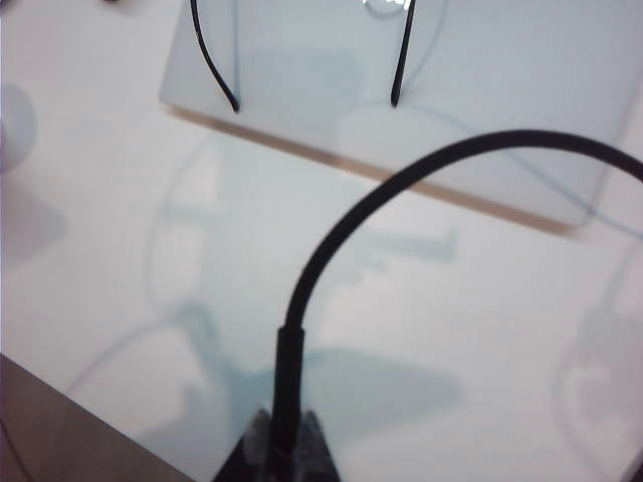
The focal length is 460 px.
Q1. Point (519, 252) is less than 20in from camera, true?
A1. Yes

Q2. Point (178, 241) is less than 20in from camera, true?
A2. Yes

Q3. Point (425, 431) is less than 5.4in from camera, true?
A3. No

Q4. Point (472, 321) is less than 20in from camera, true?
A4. Yes

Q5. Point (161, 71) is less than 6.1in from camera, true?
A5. No

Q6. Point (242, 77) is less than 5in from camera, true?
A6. No

